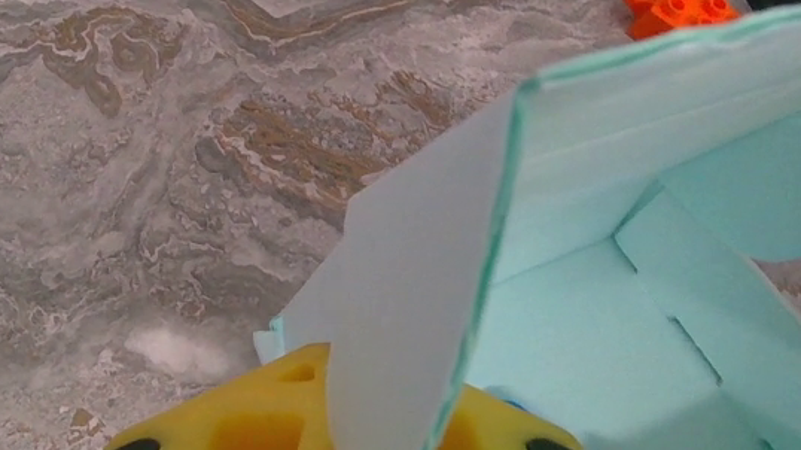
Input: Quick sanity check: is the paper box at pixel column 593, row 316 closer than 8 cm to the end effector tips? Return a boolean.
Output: False
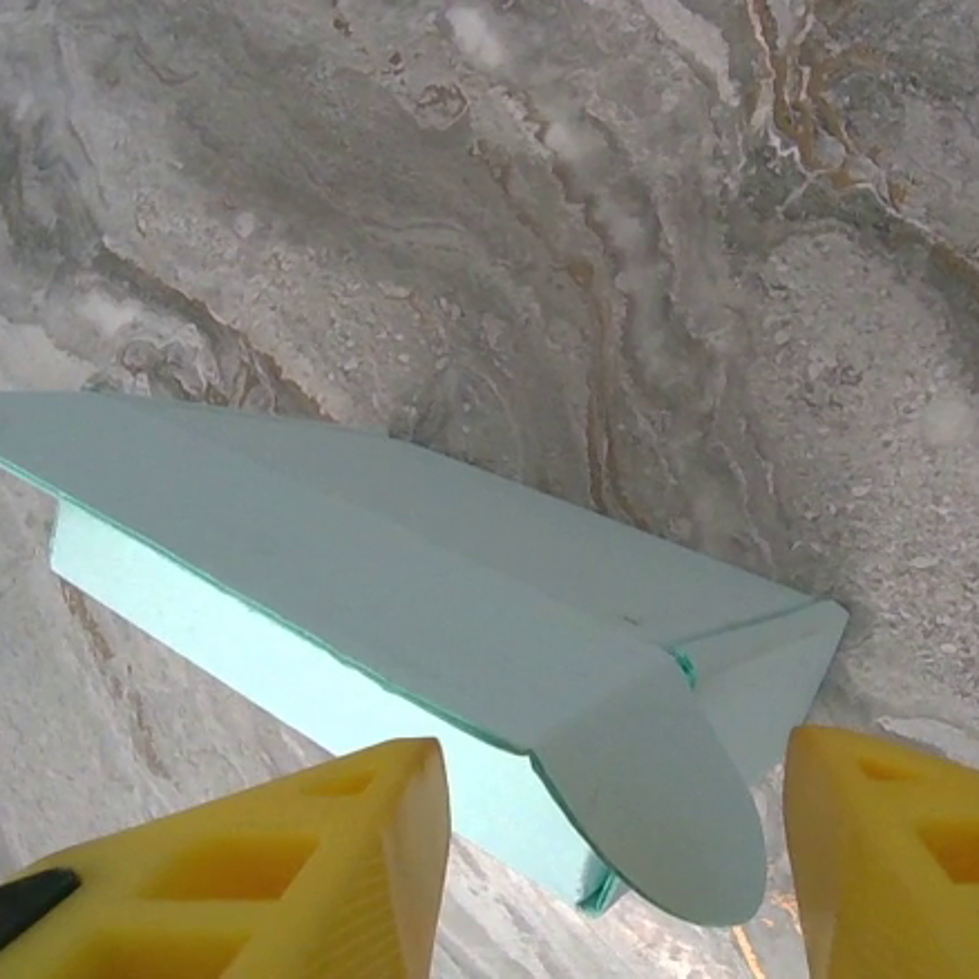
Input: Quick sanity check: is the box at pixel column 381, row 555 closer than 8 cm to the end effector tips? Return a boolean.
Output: True
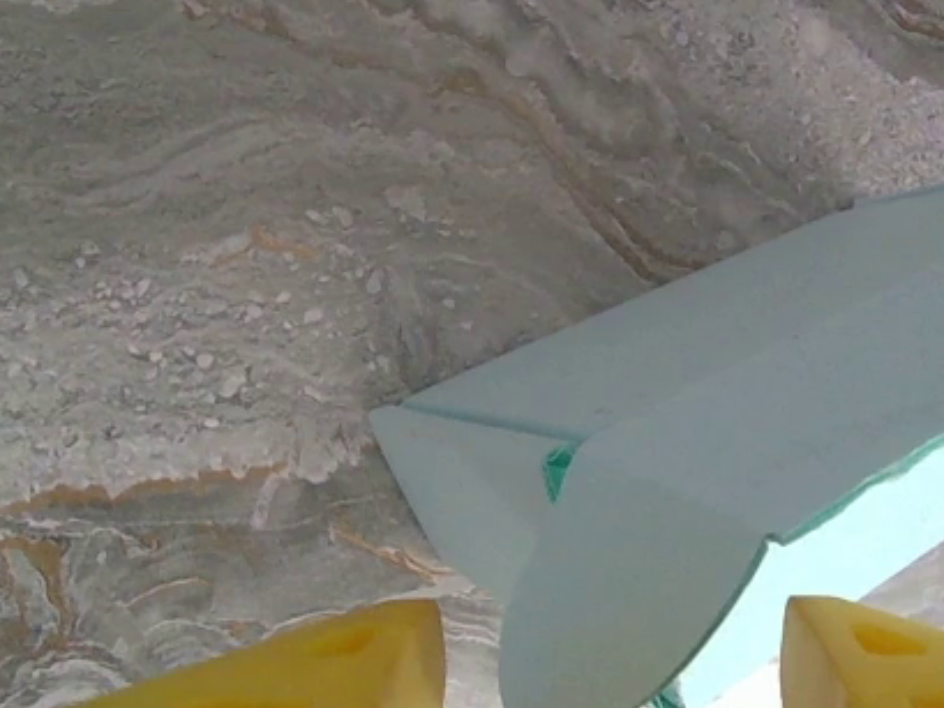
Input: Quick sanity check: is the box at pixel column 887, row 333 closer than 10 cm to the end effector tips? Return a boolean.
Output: True
